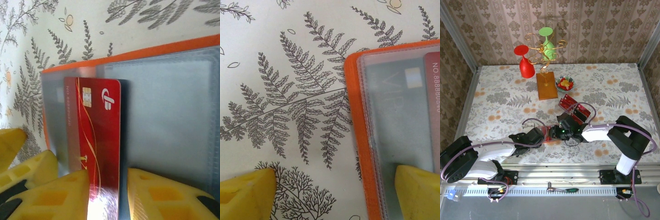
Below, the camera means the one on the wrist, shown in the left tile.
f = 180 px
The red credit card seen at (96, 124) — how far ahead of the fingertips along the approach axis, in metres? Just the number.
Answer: 0.020
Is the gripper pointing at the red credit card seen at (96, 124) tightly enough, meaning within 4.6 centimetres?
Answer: Yes
